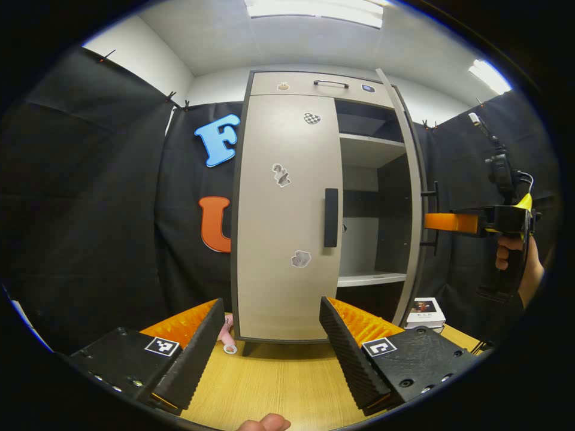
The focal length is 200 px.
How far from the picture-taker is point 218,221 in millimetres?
809

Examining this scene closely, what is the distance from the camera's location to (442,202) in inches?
24.96

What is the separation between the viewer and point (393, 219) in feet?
1.91

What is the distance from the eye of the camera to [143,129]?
0.61 meters

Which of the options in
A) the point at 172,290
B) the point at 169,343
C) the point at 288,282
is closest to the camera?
the point at 169,343

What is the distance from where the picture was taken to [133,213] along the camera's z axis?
1.973ft

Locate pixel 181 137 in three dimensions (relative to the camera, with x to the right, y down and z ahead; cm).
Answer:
(-54.6, -46.5, 81.5)

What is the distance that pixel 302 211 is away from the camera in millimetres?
419

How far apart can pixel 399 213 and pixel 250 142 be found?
0.50 meters

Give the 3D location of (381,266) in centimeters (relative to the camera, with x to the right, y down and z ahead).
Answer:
(36.3, 21.8, 65.2)

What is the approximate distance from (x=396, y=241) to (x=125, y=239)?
994 mm

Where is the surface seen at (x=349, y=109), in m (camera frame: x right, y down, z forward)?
(0.197, -0.374, 0.492)

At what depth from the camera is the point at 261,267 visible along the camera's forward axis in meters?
0.41

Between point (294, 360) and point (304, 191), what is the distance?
1.911 feet

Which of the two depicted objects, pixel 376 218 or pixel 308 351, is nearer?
pixel 308 351

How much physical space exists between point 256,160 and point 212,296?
75.2 centimetres

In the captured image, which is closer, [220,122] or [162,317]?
[162,317]

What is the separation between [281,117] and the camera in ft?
1.39

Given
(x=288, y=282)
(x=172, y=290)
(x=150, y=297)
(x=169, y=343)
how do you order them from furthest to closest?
(x=172, y=290) → (x=150, y=297) → (x=288, y=282) → (x=169, y=343)

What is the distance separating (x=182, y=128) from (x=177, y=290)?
3.162ft

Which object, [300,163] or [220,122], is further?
[220,122]

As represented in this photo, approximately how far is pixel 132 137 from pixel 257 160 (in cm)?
65.4

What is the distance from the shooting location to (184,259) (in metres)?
0.78
